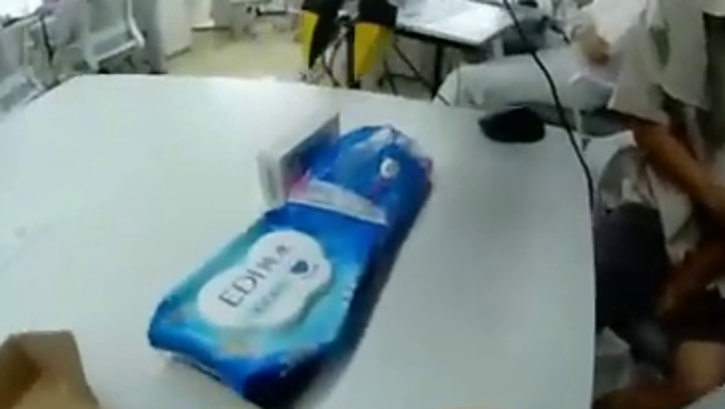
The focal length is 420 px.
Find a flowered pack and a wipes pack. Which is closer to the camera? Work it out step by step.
Flowered pack: at (369, 167), depth ≈ 38.4 cm
Wipes pack: at (275, 285), depth ≈ 29.6 cm
Depths: 29.6 < 38.4
Closer: wipes pack
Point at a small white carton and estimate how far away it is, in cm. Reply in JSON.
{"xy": [295, 157], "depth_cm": 40.1}
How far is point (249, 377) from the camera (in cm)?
22.9
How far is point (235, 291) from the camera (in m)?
0.290
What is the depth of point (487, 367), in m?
0.279
